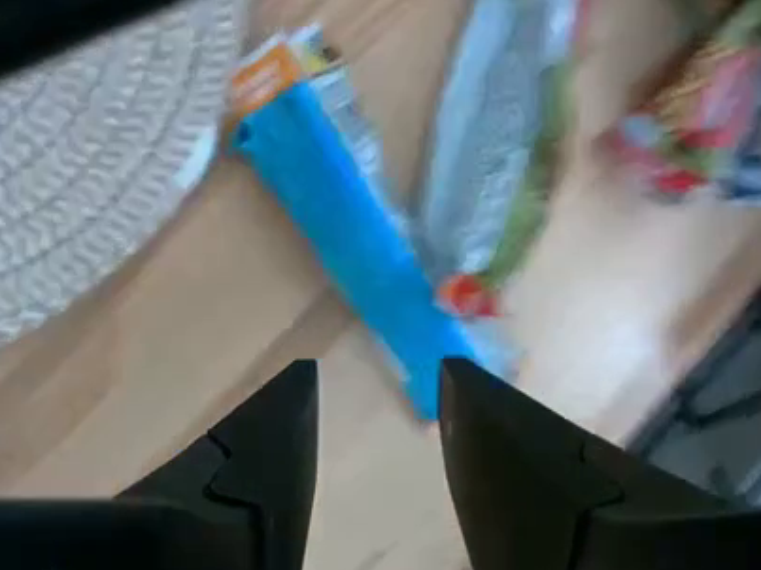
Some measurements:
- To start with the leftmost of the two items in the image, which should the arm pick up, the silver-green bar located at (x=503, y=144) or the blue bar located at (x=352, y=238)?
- the blue bar
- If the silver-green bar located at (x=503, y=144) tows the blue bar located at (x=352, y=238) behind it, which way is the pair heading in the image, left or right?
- right
